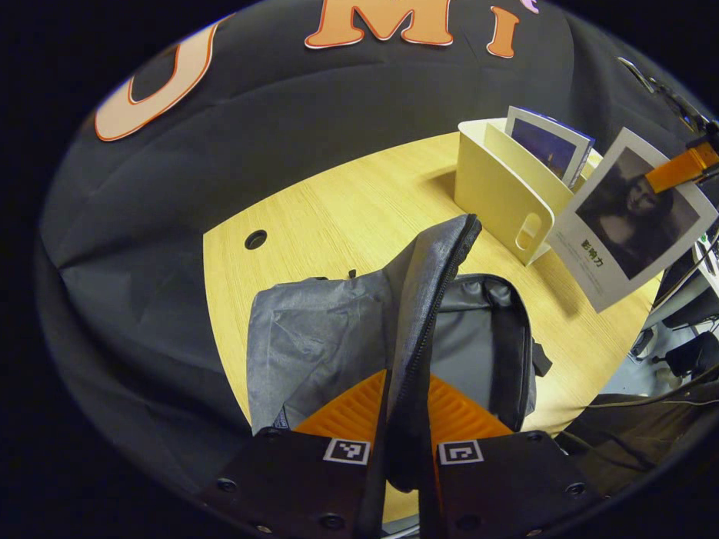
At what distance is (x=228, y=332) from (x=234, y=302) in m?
0.065

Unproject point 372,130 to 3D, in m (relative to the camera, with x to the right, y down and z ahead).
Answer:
(0.018, -0.412, 0.547)

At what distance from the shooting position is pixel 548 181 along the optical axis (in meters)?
0.290

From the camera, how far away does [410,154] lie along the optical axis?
60.1cm

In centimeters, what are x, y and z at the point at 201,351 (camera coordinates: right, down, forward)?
(-47.8, 25.9, 57.7)

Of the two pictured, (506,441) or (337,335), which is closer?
(506,441)

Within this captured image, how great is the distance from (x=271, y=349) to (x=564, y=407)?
17.78 inches

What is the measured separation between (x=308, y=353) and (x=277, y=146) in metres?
0.488

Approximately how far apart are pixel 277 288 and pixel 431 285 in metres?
0.305

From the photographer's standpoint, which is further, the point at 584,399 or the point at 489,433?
the point at 584,399

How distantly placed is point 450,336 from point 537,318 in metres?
0.161

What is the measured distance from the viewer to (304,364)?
0.301m

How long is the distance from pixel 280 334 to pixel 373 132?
57.7 cm

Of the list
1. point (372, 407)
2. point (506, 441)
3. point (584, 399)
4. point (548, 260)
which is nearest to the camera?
point (506, 441)

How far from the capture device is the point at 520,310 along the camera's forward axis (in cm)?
26.6

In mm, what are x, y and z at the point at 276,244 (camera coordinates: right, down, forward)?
(-171, -58, 481)

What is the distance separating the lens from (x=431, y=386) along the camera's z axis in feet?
0.372

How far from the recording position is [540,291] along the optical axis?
329 mm

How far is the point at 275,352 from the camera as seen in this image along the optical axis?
1.037ft

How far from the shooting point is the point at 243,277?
449mm

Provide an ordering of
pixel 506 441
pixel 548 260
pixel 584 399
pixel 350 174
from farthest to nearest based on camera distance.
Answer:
pixel 350 174
pixel 548 260
pixel 584 399
pixel 506 441

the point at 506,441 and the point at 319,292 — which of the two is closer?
the point at 506,441

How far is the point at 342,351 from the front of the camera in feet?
1.002
